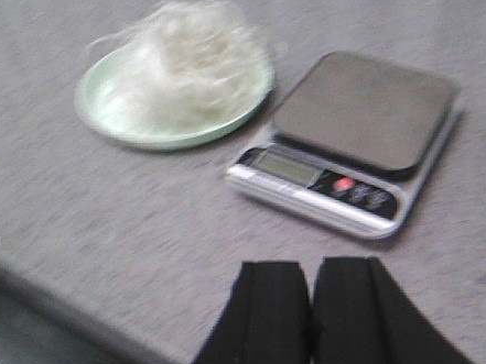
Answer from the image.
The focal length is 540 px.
Input: Pushing the scale located at (349,146) leftward: does that bring it nearer the image centre?
Output: Yes
Input: Left or right: which direction should I push the scale located at (349,146) to widen its gap from the photo's centre line?
Output: Right
